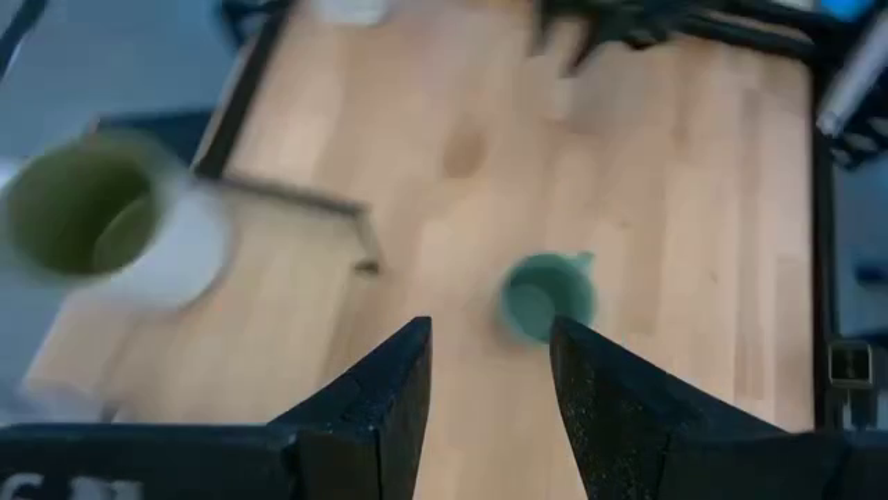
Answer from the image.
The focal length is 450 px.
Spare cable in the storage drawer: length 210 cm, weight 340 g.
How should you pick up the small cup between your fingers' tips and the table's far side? Gently, by its rim or handle, keeping it upright
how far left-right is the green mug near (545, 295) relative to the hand 99 mm right.
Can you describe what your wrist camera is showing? Two dark gripper fingers point toward a small green cup with a handle on a light wooden table, with a larger white cup with a green inside at the left and dark equipment around the edges.
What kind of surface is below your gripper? A light wooden tabletop
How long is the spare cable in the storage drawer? The spare cable is 210 cm long.
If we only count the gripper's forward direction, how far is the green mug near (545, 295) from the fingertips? Around 367 mm.
